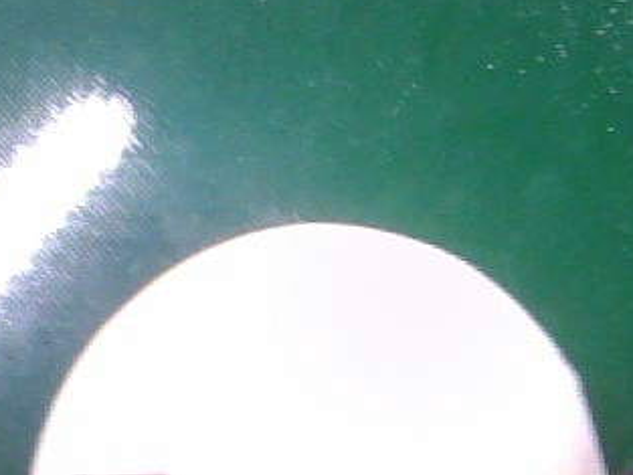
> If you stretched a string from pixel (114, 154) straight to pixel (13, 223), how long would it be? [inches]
1.0 in
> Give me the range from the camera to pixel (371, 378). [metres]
0.112 m
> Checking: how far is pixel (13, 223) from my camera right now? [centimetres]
21.0 cm
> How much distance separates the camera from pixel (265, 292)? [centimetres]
12.1 cm
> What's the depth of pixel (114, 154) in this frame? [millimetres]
211 mm
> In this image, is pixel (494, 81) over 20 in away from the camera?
no
